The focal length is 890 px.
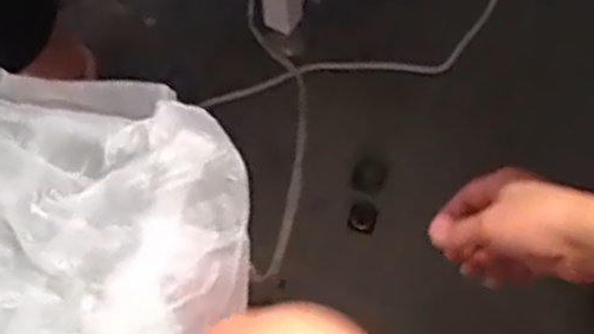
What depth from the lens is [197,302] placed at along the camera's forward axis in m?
0.59

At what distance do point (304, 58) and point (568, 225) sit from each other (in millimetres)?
723

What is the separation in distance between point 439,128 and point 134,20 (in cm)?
44.3

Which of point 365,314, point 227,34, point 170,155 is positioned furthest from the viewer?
point 227,34

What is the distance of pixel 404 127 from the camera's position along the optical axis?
1.13 meters

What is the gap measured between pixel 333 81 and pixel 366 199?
0.17m

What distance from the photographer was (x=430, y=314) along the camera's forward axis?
1.02 m

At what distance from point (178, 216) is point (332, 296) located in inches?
18.45

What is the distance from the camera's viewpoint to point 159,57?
1.24 m

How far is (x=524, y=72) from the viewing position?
105.4 centimetres

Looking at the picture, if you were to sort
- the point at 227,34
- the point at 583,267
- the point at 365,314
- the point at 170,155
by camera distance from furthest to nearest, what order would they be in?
1. the point at 227,34
2. the point at 365,314
3. the point at 170,155
4. the point at 583,267

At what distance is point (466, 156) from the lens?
1104 mm

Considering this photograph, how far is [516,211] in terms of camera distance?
55.9 centimetres

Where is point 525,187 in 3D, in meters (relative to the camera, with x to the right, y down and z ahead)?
(0.146, 0.013, 0.564)

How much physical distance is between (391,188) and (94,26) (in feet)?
1.52

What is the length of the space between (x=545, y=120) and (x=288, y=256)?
356 millimetres

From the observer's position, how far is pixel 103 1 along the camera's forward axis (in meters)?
1.23

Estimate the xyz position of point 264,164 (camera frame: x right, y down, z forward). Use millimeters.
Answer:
(-40, -4, 1107)

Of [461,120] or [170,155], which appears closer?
[170,155]

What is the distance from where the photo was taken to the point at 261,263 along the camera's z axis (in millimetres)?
1090

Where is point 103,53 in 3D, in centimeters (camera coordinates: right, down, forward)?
(-26.6, -15.6, 123.6)

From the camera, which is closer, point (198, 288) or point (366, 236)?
point (198, 288)

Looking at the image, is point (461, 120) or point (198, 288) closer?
point (198, 288)
